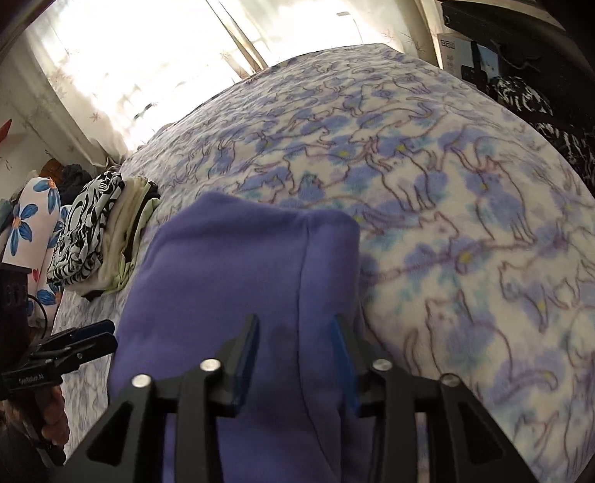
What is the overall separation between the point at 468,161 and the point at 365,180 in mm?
137

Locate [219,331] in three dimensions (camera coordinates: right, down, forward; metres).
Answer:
(-0.048, 0.055, 0.133)

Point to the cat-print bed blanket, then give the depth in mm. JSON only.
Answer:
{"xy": [468, 209], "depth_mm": 195}

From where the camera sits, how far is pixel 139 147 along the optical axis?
115.0 centimetres

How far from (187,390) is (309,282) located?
103mm

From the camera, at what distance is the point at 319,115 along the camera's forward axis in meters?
0.405

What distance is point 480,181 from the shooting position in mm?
200

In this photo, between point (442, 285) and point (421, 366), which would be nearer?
point (421, 366)

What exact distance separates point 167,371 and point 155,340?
0.030 meters

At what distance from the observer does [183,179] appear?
0.495 metres

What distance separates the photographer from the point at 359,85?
16.23 inches

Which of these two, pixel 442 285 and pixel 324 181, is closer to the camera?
pixel 442 285

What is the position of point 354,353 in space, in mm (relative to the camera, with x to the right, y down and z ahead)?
(22, 42, 81)

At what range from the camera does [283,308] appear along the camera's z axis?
0.466 feet

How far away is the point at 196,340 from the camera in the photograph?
0.132 meters

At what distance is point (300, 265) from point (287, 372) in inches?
2.77

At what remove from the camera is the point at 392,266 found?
0.204 metres

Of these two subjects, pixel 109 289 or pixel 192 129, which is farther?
pixel 192 129
